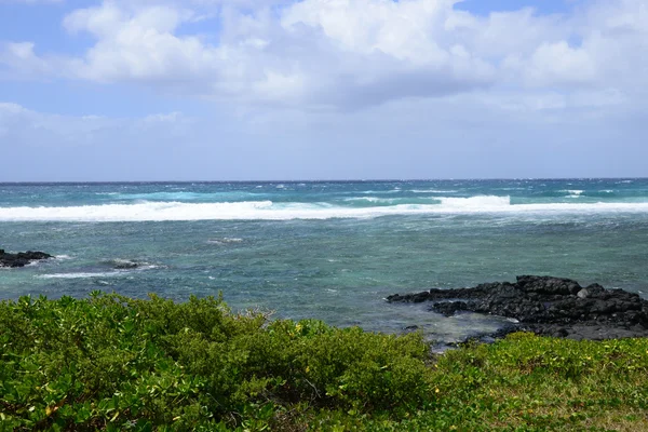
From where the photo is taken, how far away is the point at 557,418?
220 inches

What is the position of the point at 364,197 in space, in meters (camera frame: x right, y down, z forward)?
(4.39, -2.05, 63.66)

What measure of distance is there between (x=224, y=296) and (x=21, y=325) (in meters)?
8.80

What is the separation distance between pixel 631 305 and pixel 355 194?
5771cm

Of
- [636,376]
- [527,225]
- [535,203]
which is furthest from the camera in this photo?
[535,203]

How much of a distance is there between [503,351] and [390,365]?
280 cm

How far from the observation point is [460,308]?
41.8ft

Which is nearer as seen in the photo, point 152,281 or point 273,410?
point 273,410

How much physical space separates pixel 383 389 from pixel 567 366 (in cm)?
292

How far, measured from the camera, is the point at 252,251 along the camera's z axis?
21.9 m

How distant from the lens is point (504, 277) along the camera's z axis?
54.5 ft

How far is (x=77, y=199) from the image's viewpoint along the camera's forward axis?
2418 inches

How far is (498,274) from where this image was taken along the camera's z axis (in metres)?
16.9

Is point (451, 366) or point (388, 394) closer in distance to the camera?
point (388, 394)

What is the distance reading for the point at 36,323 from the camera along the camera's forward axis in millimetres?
5160

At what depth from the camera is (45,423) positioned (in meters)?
3.85

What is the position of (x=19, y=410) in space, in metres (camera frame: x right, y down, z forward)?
(-1.97, 1.26, 3.80)

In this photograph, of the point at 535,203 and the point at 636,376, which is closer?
the point at 636,376

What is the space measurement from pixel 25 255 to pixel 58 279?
16.1ft

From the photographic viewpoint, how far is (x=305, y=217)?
39.1 metres

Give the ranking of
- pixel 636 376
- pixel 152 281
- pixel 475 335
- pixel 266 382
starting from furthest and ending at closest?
pixel 152 281
pixel 475 335
pixel 636 376
pixel 266 382

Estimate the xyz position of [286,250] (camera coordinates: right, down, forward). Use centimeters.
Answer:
(-140, 128, 2203)

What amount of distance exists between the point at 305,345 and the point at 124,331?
1685 mm
